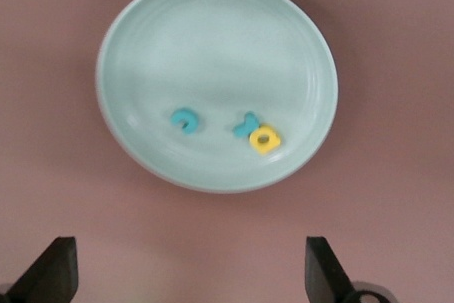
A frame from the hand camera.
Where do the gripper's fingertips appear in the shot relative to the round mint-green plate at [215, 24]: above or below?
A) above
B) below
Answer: B
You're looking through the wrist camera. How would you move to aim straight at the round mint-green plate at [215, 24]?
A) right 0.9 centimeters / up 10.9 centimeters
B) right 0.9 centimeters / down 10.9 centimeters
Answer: A
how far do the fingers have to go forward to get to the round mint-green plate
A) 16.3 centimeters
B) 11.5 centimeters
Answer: A
